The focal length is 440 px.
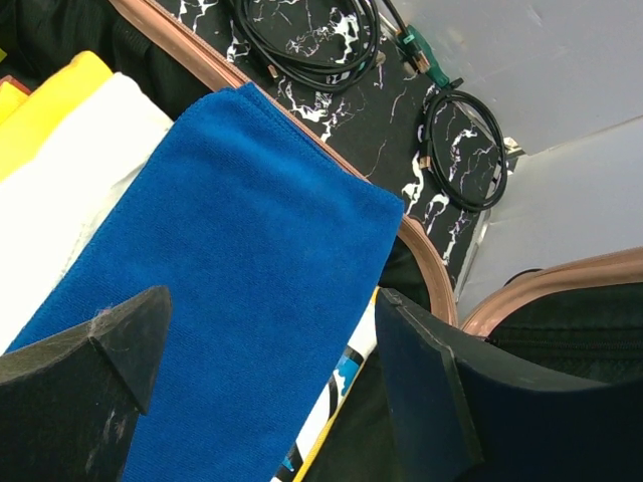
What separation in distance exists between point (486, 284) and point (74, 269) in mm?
439

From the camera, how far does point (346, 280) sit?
0.261 meters

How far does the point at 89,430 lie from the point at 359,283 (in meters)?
0.191

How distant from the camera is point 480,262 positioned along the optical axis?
21.10 inches

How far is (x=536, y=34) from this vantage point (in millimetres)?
471

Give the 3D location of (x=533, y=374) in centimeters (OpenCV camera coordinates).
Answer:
(3.6, 2.2, 7.5)

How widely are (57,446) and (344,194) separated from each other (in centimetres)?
21.6

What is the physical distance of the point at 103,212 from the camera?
0.219m

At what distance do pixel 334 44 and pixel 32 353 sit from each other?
44.0 cm

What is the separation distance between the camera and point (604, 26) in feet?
1.444

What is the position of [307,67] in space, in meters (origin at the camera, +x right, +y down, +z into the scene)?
(-0.013, -0.163, 0.411)

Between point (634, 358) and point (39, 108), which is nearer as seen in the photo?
point (39, 108)

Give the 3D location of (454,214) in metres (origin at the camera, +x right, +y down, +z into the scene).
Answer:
(0.151, -0.030, 0.510)

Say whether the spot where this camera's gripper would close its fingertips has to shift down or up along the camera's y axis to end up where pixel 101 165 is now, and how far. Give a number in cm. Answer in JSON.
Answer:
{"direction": "up", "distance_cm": 5.9}

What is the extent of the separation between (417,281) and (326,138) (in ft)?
0.570

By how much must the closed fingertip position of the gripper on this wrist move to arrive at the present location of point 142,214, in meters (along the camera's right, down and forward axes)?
(-0.073, -0.033, 0.066)

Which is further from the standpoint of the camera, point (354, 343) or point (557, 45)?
point (557, 45)

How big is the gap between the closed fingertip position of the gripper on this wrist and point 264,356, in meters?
0.101

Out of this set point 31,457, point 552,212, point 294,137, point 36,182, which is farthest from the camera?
point 552,212

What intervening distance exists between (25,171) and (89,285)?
66 mm

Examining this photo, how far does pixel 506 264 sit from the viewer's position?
508 millimetres

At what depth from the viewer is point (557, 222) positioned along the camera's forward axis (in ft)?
1.629

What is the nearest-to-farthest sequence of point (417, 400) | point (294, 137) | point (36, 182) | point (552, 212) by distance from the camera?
point (417, 400)
point (36, 182)
point (294, 137)
point (552, 212)

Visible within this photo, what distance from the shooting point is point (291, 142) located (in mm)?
259

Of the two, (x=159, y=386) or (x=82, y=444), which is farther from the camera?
(x=159, y=386)

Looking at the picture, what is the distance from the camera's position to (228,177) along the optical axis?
0.237 m

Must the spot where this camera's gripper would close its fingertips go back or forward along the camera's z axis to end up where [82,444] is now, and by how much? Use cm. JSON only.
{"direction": "back", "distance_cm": 6.5}
